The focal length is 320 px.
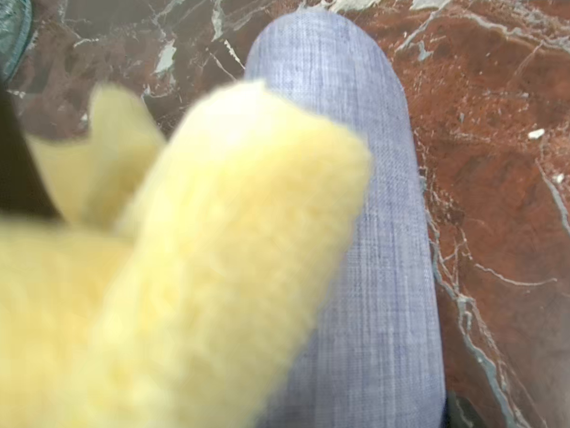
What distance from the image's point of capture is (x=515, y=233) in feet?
0.319

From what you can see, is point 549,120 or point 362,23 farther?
point 362,23

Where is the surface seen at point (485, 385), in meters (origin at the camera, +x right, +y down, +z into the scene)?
(0.064, 0.052, 0.091)

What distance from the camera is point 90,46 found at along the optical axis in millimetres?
269

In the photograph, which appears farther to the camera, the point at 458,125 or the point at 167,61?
the point at 167,61

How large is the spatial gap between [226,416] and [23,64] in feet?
1.134

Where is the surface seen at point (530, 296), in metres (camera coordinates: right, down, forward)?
(0.080, 0.025, 0.090)

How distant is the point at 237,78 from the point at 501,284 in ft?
0.523

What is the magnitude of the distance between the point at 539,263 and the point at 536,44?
7.9cm

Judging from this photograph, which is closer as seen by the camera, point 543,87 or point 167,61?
point 543,87

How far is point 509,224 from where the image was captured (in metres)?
0.099

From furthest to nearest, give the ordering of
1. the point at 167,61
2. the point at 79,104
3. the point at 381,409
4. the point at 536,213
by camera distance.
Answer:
the point at 79,104 > the point at 167,61 > the point at 536,213 > the point at 381,409

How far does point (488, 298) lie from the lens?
0.097 m

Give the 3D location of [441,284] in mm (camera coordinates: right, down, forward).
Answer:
(56, 24, 106)

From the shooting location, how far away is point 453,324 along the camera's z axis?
0.329 feet

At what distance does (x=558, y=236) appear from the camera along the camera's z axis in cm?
9.0

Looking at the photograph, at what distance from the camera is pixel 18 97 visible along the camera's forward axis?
30.0 cm

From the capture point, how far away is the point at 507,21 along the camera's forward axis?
0.386ft

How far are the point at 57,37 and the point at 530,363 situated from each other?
0.368m

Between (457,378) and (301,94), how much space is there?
97 millimetres

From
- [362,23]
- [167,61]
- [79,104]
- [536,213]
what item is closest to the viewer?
[536,213]

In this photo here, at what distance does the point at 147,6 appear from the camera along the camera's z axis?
24.7cm

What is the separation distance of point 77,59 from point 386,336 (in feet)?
0.963
